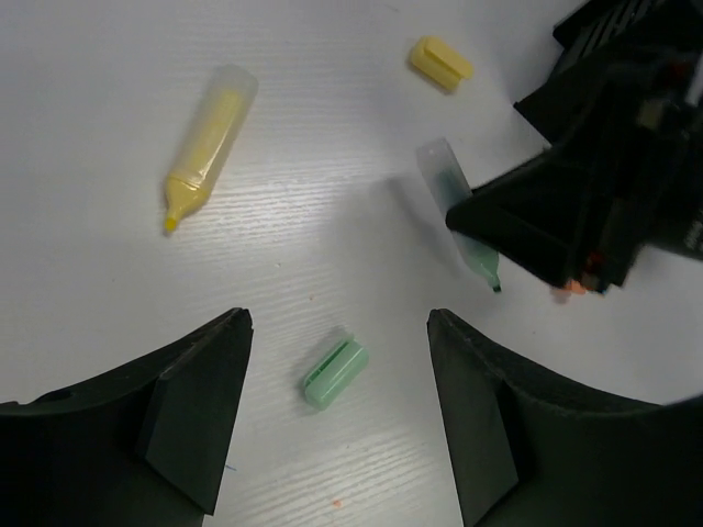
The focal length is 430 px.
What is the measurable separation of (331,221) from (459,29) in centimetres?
20.4

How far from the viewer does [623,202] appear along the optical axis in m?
0.175

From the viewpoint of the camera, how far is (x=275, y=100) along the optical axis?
26.5 cm

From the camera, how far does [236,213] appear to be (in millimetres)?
243

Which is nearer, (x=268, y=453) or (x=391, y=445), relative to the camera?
(x=268, y=453)

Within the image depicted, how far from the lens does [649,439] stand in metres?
0.043

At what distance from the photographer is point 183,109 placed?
0.241 meters

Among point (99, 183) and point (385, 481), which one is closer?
point (99, 183)

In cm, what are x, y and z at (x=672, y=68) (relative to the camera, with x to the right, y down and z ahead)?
(12.1, -7.7, 16.2)

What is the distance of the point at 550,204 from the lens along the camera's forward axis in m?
0.209

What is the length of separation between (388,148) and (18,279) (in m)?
0.221

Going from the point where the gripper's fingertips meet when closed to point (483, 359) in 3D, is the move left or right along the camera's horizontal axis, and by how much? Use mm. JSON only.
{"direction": "right", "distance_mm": 34}

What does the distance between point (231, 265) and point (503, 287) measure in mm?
193

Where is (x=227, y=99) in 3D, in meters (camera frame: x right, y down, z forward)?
(-0.071, -0.096, 0.240)

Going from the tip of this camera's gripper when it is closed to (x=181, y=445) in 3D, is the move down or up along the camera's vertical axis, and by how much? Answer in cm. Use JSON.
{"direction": "down", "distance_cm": 2.2}

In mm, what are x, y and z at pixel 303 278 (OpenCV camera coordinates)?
(-30, 5, 253)

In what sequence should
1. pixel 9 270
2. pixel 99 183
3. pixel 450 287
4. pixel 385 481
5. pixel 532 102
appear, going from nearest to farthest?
pixel 9 270 < pixel 99 183 < pixel 385 481 < pixel 450 287 < pixel 532 102

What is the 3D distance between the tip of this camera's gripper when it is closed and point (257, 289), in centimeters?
10.3

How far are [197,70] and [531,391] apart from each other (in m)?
0.253

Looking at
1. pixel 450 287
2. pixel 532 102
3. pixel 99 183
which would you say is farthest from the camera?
pixel 532 102

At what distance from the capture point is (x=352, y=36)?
297mm

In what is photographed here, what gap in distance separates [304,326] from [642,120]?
0.185 meters

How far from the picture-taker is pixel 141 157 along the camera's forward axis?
22.8 cm

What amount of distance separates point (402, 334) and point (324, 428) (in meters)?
0.075

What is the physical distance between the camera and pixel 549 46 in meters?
0.383

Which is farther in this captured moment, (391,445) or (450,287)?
(450,287)

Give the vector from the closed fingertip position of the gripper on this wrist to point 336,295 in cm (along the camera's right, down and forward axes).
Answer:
(-0.5, -0.1, 11.0)
